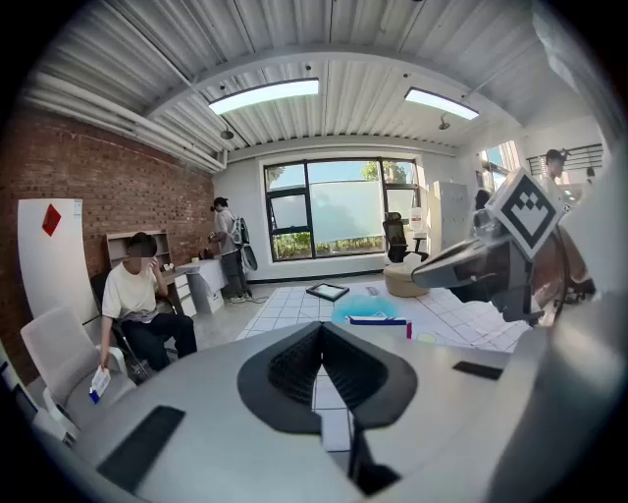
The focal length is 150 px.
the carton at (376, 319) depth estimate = 9.8 in
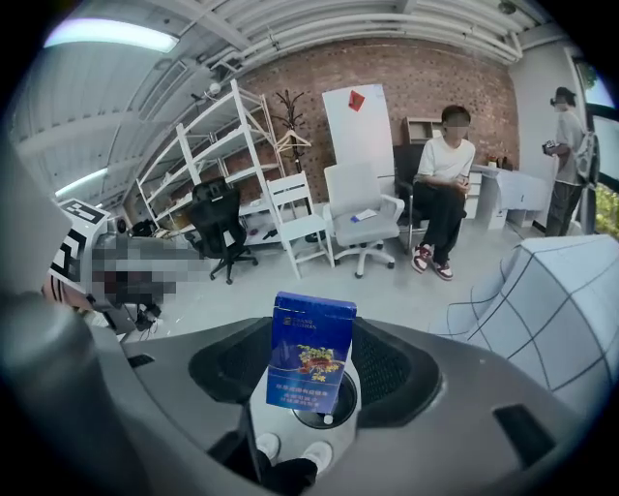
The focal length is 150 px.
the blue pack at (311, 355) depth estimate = 3.7 in
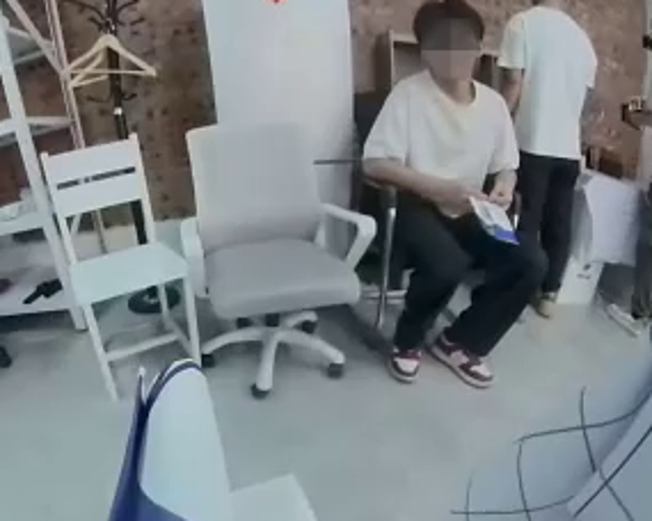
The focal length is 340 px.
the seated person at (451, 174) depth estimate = 52.8 in
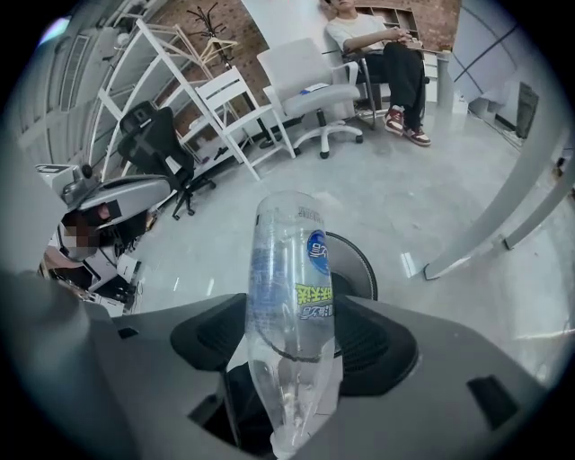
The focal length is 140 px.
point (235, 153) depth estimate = 51.1 in
